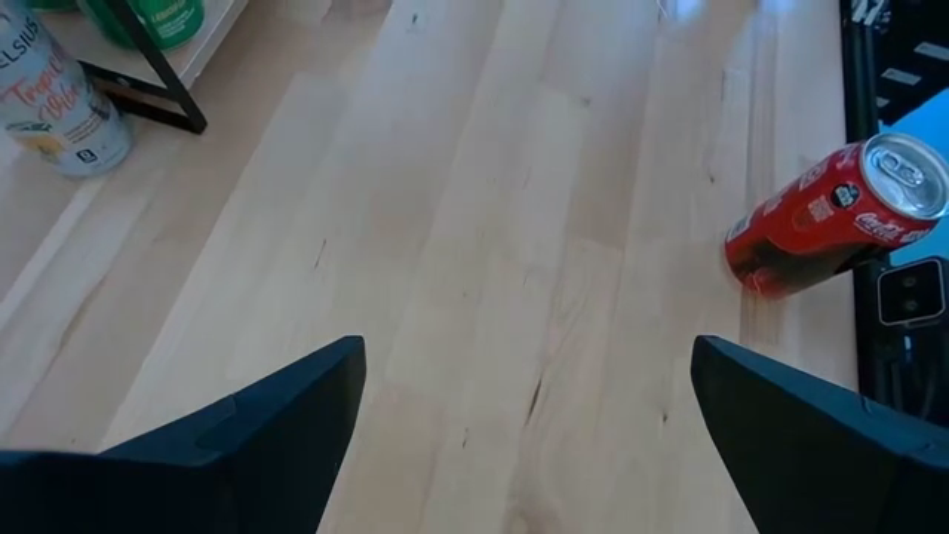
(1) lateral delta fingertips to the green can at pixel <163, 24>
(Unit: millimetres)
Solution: left: 202 millimetres
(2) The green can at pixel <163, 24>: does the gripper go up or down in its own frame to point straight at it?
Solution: up
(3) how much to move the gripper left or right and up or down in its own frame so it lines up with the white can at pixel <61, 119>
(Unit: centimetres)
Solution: left: 25.5 centimetres, up: 4.4 centimetres
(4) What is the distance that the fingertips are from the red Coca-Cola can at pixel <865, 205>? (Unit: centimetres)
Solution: 25.1 centimetres
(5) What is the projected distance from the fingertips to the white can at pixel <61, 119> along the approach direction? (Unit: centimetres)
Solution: 19.4 centimetres
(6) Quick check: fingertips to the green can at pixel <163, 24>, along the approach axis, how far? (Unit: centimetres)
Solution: 22.5 centimetres
